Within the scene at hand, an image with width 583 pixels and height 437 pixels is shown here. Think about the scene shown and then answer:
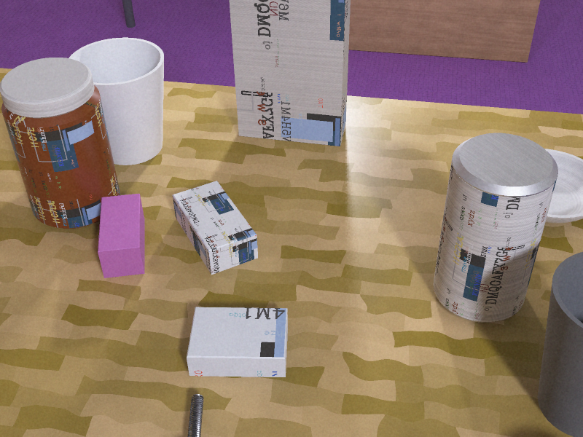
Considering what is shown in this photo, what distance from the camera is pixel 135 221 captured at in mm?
586

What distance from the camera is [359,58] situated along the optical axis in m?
2.19

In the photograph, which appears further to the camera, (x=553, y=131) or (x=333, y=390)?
(x=553, y=131)

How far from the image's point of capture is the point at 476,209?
18.73 inches

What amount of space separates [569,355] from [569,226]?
0.709 feet

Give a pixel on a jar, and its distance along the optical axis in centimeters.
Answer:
(59, 140), 56.2 centimeters

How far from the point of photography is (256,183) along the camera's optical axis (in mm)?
666

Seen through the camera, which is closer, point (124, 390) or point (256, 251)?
point (124, 390)

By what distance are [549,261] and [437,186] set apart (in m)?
0.12

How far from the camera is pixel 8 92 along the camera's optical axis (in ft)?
1.81

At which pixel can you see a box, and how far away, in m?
(238, 342), 0.502 m

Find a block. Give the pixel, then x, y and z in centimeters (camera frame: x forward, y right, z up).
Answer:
(122,236), at (57.3, -12.8, -1.3)

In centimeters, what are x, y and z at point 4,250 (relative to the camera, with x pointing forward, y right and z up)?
(60.4, -22.8, -2.6)

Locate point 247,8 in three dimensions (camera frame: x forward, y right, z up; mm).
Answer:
(635, -37, 175)

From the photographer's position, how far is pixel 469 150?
49.0 cm

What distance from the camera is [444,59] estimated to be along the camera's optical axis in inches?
85.72

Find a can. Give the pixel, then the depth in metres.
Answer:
(492, 225), 0.477 metres

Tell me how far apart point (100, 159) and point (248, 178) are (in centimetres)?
13.6

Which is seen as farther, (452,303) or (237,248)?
(237,248)

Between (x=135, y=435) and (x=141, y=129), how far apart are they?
0.29m

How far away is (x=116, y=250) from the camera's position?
1.845ft
